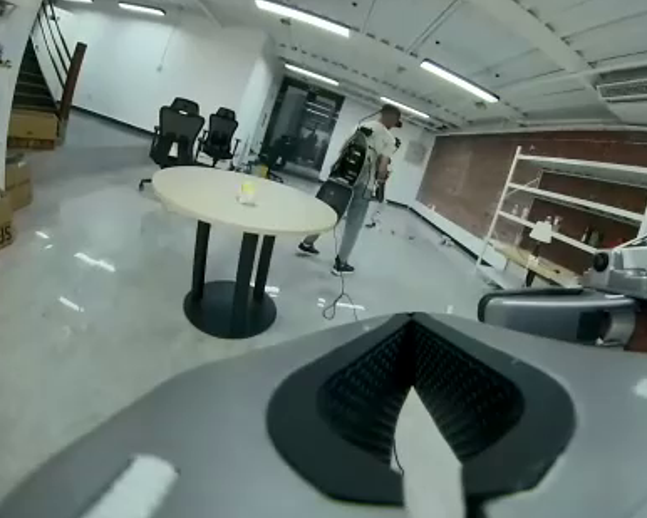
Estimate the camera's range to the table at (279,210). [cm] about 131.4 cm
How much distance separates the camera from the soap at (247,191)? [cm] about 123.3 cm
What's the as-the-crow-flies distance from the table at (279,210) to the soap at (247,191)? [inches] about 7.2 in
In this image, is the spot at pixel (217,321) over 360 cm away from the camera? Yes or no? no
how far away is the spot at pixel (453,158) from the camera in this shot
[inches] about 211.9 in
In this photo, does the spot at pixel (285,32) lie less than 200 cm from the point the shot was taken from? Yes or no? no
